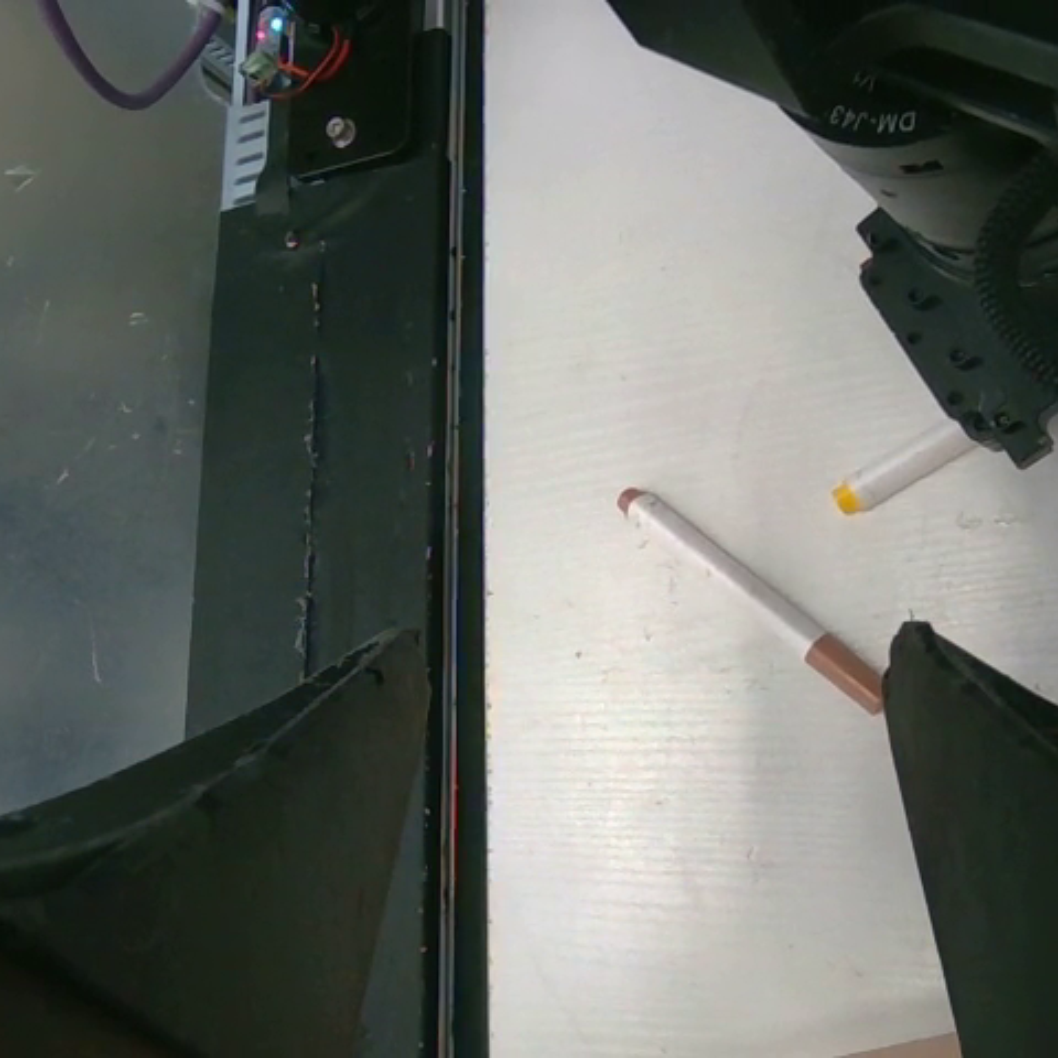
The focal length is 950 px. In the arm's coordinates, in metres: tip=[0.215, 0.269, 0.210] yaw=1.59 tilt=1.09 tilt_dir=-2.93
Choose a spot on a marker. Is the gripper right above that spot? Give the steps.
Marker: pixel (821, 649)
Going straight down, the gripper lands at: (852, 681)
Gap right in the picture ≈ -0.011 m
Gap up in the picture ≈ 0.012 m
Picture right, in the arm's axes = (cos(yaw), sin(yaw)) = (cos(1.59), sin(1.59)) = (-0.019, 1.000)
Picture up, in the arm's axes = (-sin(yaw), cos(yaw)) = (-1.000, -0.019)
Move = gap right * picture right + gap up * picture up = -0.011 * (-0.019, 1.000) + 0.012 * (-1.000, -0.019) = (-0.012, -0.011) m
Target = tip + move = (0.215, 0.269) + (-0.012, -0.011) = (0.203, 0.258) m
Distance to move = sqrt((-0.012)^2 + (-0.011)^2) = 0.016 m
Lined up (within 0.02 m)? 0.016 < 0.02, so yes
